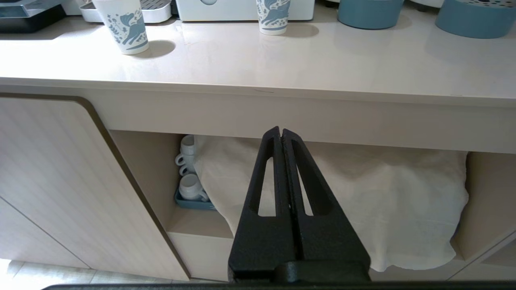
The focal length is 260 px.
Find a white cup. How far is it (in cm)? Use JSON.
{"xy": [192, 191], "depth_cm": 76.2}
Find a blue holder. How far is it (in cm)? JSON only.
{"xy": [368, 14], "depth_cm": 49.1}
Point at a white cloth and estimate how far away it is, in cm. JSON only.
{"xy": [396, 185], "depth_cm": 62.5}
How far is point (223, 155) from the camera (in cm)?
70.5
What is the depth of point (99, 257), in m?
0.918
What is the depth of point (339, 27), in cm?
51.7
